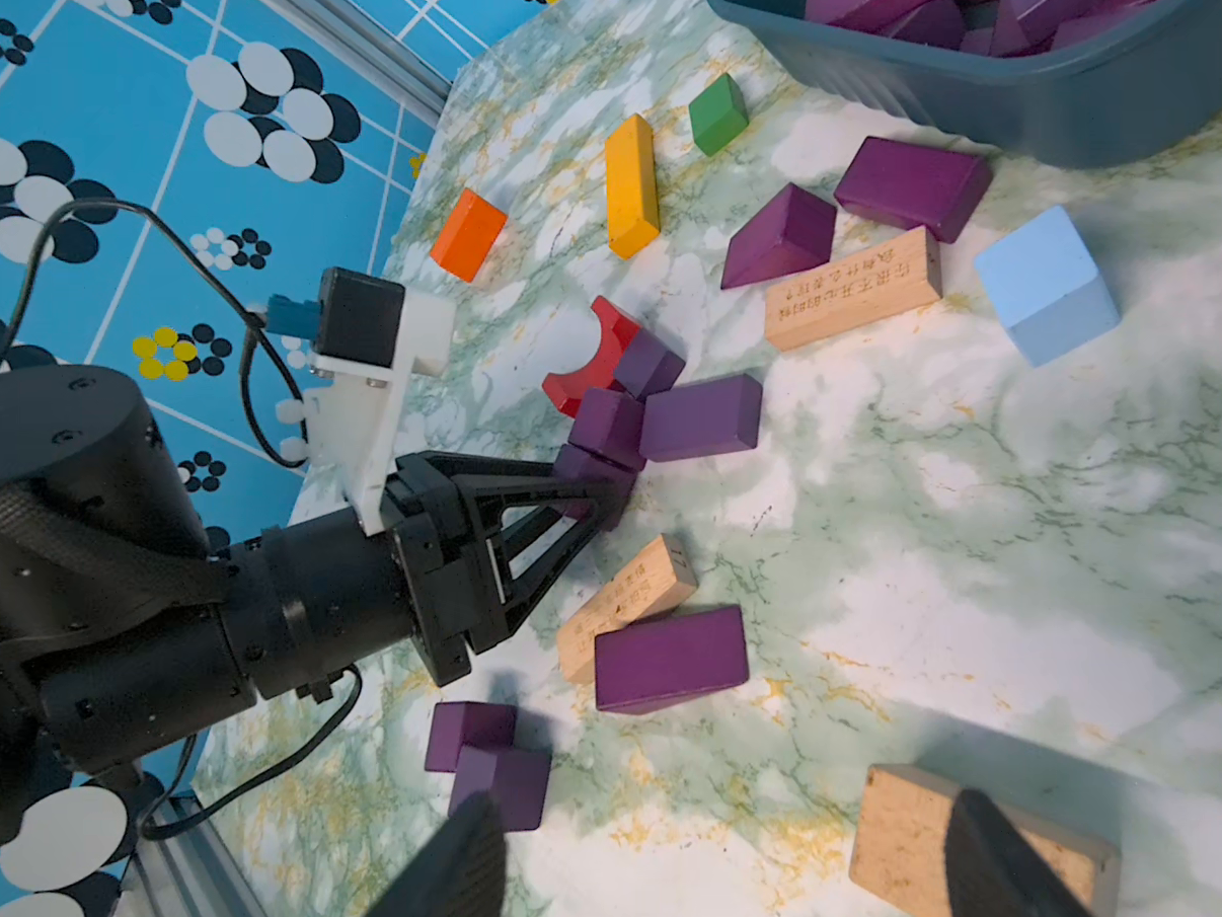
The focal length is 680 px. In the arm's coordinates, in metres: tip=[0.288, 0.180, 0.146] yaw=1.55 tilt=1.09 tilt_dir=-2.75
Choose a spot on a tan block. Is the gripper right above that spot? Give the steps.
Tan block: at (895, 838)
Where the gripper would land: (1003, 829)
Gap right in the picture ≈ -0.019 m
Gap up in the picture ≈ -0.001 m
Picture right, in the arm's axes = (cos(yaw), sin(yaw)) = (cos(1.55), sin(1.55)) = (0.021, 1.000)
Picture up, in the arm's axes = (-sin(yaw), cos(yaw)) = (-1.000, 0.021)
Move = gap right · picture right + gap up · picture up = -0.019 · (0.021, 1.000) + (-0.001) · (-1.000, 0.021) = (0.001, -0.019) m
Goal = tip + move = (0.288, 0.180) + (0.001, -0.019) = (0.289, 0.161) m
Distance to move = √(0.001² + (-0.019)²) = 0.019 m
Lined up (within 0.02 m)? 0.019 < 0.02, so yes
